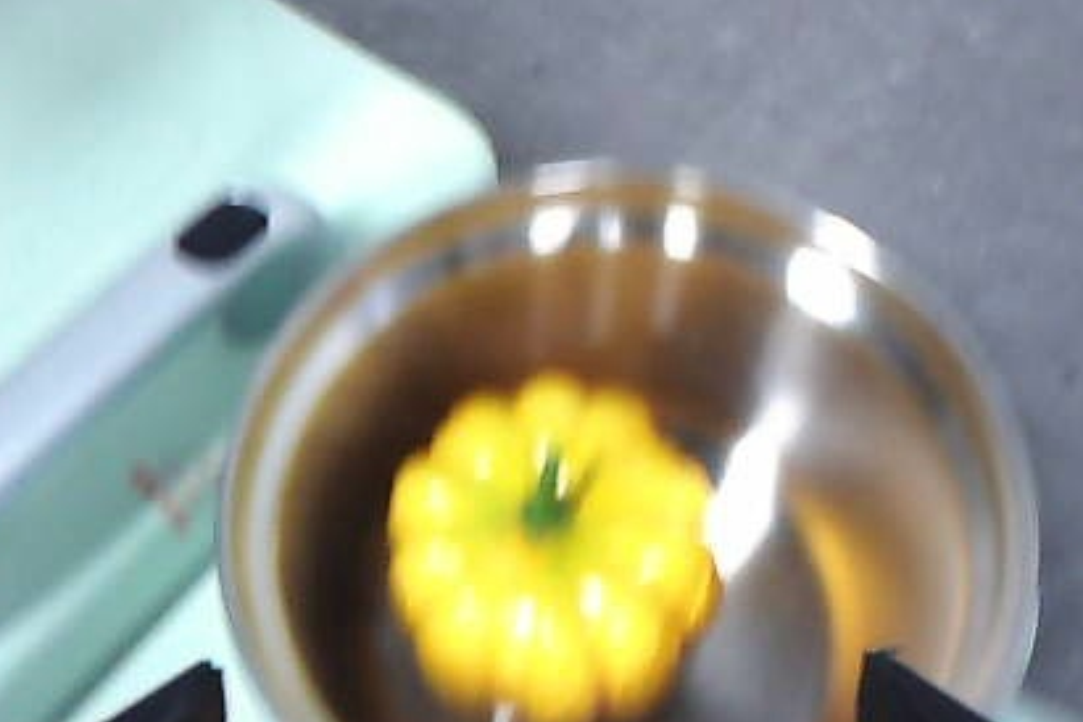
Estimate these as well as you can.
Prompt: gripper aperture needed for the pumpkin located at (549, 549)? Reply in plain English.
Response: Roughly 3.0 inches.

